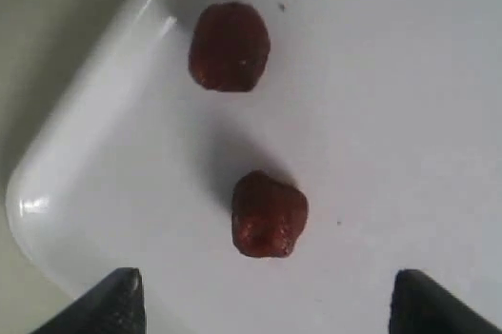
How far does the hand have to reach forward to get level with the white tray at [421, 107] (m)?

About 0.047 meters.

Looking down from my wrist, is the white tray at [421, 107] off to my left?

No

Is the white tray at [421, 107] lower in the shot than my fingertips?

No.

